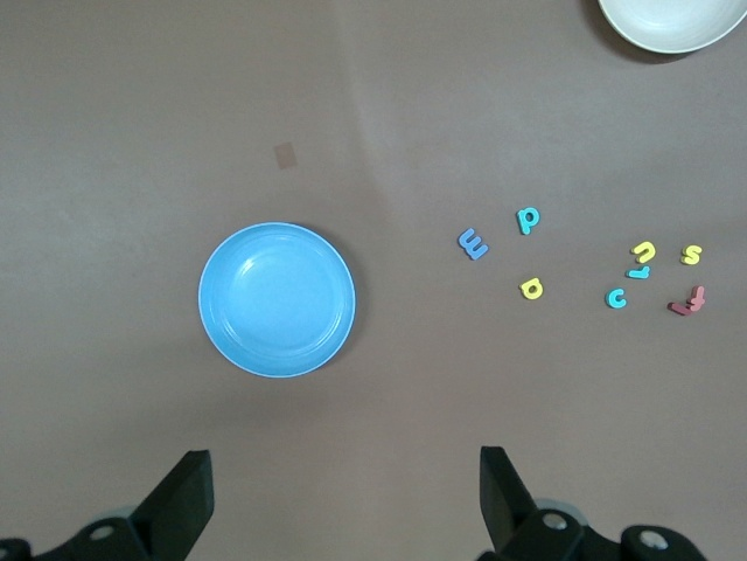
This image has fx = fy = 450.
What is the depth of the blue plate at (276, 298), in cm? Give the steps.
Physical size ≈ 19.8 cm
Edge pixels: (221, 244), (332, 356)
Size in pixels = √((332 - 221)² + (356 - 244)²) = 158 px
Depth = focal length · physical size / size in pixels = 450 · 19.8 / 158 = 56.4 cm
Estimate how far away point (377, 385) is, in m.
0.608
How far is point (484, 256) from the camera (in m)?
0.583
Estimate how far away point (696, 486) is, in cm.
62.4
